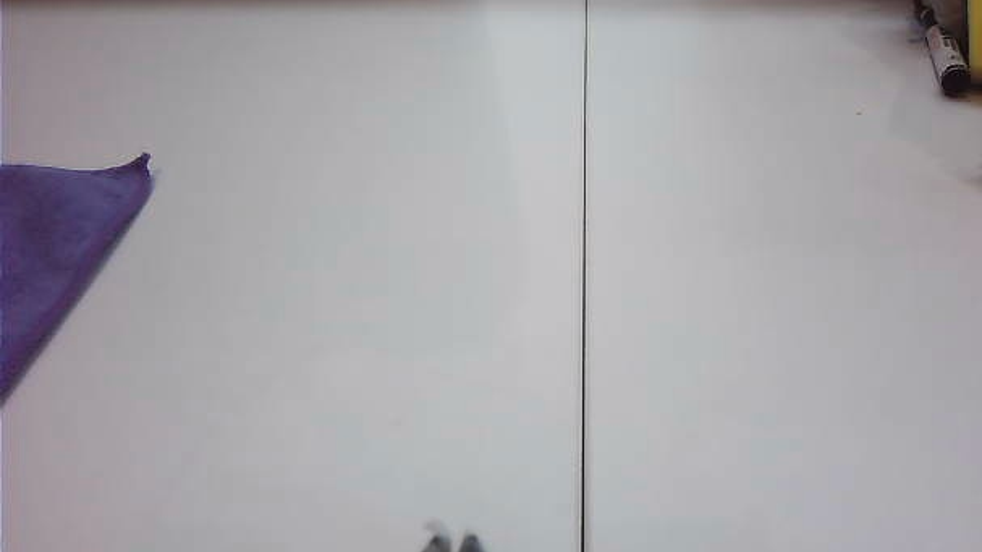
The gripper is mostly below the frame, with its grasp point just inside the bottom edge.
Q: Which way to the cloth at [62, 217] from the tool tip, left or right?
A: Should be left.
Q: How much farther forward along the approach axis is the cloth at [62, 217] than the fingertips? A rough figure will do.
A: Roughly 24 cm.
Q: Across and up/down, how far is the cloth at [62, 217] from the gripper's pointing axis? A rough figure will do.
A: It's 21 cm to the left and 8 cm down.
